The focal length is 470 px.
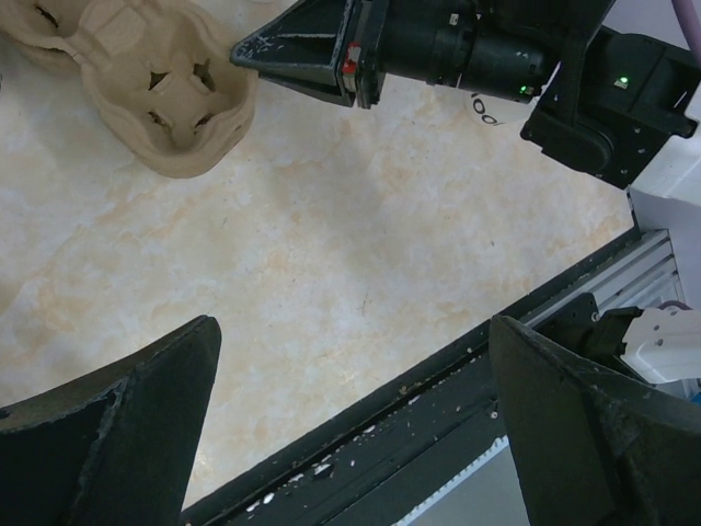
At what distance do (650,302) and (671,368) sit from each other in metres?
0.346

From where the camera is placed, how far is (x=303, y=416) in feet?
1.602

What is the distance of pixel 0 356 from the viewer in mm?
372

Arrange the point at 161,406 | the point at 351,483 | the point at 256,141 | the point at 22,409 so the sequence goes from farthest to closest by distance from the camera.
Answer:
the point at 351,483 > the point at 256,141 > the point at 161,406 > the point at 22,409

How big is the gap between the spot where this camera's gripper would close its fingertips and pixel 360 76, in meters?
0.206

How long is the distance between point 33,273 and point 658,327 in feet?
1.893

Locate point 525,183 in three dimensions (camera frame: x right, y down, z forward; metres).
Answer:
(0.232, -0.106, 0.627)

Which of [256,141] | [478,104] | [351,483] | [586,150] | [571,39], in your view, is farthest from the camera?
[478,104]

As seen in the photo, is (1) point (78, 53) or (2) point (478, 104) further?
(2) point (478, 104)

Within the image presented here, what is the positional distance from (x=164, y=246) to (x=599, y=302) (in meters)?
0.601

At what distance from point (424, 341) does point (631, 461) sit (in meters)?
0.488

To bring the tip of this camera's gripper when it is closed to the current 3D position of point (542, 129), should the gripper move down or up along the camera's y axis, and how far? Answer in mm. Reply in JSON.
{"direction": "up", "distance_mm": 101}

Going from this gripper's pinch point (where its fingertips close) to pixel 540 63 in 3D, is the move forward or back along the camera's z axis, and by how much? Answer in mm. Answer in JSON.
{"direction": "forward", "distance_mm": 131}

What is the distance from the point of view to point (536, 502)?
110 millimetres

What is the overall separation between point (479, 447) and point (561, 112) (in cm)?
44.7

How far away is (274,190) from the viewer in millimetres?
472

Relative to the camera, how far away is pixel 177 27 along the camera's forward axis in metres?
0.353

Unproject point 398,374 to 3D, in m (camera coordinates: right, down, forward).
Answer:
(0.054, 0.127, 0.540)

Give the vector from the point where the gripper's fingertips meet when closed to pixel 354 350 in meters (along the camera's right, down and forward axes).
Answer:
(0.003, 0.075, 0.364)

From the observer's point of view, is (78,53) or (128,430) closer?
(128,430)

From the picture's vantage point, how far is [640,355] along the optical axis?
1.545ft

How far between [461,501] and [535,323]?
24.2 cm

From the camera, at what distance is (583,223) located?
67.8 cm

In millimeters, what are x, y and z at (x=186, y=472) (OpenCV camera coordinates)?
(-42, 54, 120)

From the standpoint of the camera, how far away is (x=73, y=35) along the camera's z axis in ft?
1.097

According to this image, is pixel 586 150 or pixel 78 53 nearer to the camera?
pixel 586 150

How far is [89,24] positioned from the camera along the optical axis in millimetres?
328
